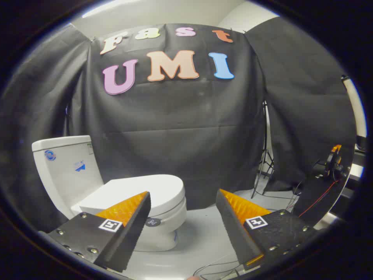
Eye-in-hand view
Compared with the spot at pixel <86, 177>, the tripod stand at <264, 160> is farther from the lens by four hundred seventy-nine millimetres.
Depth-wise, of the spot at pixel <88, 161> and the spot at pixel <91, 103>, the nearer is the spot at pixel <88, 161>.
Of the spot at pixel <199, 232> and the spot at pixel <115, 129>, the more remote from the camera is the spot at pixel <115, 129>.
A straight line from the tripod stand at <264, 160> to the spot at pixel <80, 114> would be one thousand five hundred fifty-seven millimetres long.
